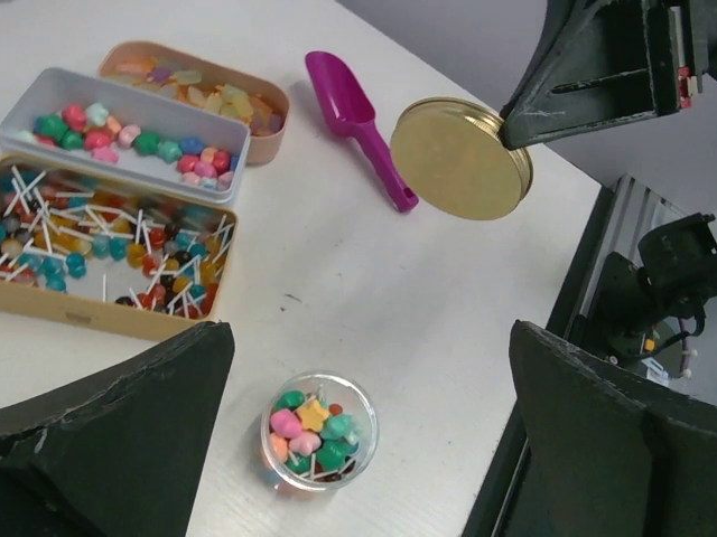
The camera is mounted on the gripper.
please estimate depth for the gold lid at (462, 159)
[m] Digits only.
0.264
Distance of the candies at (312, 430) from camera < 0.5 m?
yes
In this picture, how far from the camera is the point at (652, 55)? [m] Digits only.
0.236
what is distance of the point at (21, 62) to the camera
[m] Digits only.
0.505
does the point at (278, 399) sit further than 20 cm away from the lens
yes
